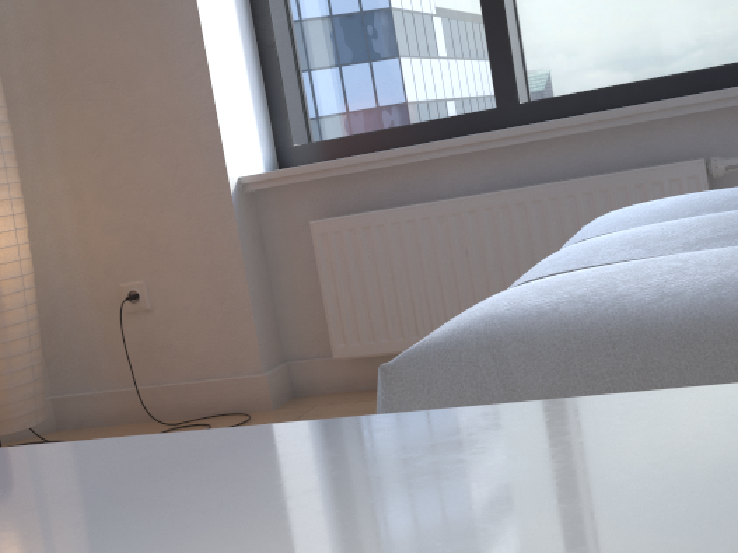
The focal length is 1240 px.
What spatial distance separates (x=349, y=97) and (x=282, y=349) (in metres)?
0.74

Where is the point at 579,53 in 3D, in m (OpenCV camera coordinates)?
(0.53, -0.57, 3.28)

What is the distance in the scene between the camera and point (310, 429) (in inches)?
27.3

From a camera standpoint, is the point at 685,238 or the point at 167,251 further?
the point at 167,251

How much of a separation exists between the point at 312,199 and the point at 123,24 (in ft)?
2.16

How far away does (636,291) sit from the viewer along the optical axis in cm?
114

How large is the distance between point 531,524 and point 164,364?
2858 millimetres

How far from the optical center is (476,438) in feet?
2.00

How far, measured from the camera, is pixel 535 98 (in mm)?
3327

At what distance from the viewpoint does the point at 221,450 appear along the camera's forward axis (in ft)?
2.21

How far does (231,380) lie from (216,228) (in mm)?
392

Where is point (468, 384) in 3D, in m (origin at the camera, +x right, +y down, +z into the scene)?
(0.09, 0.09, 1.09)

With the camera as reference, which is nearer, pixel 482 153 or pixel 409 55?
pixel 482 153

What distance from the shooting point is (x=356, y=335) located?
3121mm

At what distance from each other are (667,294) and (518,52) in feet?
7.42

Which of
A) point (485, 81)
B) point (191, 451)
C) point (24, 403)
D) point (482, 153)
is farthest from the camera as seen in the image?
point (485, 81)

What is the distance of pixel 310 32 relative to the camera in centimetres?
349

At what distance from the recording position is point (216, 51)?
10.3 ft

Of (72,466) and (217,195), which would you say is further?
(217,195)

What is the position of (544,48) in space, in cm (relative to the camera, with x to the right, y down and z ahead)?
(45, -59, 330)

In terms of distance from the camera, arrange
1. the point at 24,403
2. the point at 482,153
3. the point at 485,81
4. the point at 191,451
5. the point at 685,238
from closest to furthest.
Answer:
the point at 191,451 < the point at 685,238 < the point at 24,403 < the point at 482,153 < the point at 485,81

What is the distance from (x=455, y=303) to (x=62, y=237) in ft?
3.54

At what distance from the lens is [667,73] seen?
3.22 m
